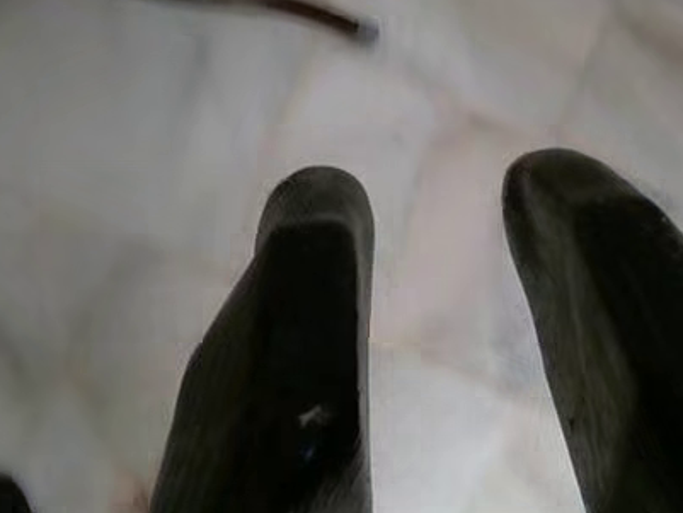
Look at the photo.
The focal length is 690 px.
Prompt: Need the closer of point (46, 113) and point (183, 394) to the camera.
Response: point (183, 394)

Prompt: Let me know the depth of point (252, 145). No need to be exact.
Response: about 28 in

Prompt: Which one is deeper in the image, point (574, 103) or point (533, 167)?
Response: point (574, 103)

